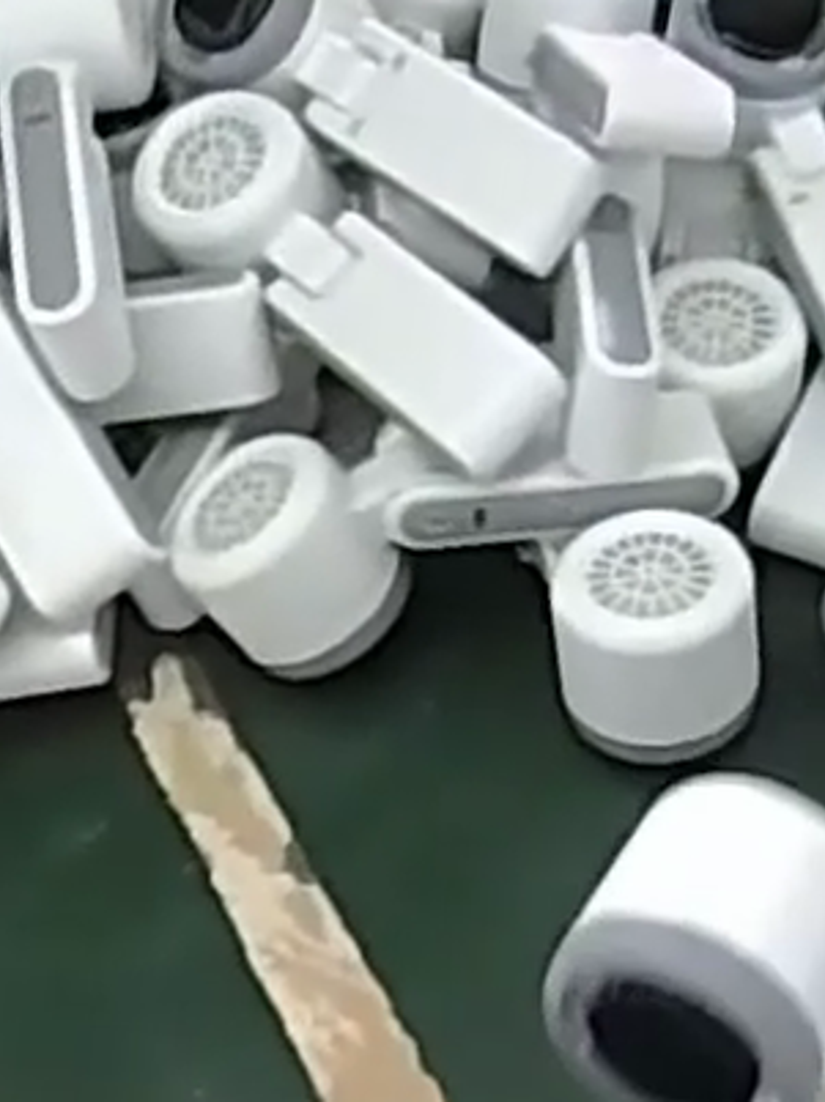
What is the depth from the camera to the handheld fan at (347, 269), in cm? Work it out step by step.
Edges: (161, 119), (516, 458)
Real size across the line of sight: about 14.8 cm
Apparent size = sqrt((516 - 161)^2 + (458 - 119)^2) = 491 px
Focal length: about 2000 px
Depth = focal length * real size / apparent size = 2000 * 14.8 / 491 = 60.3 cm
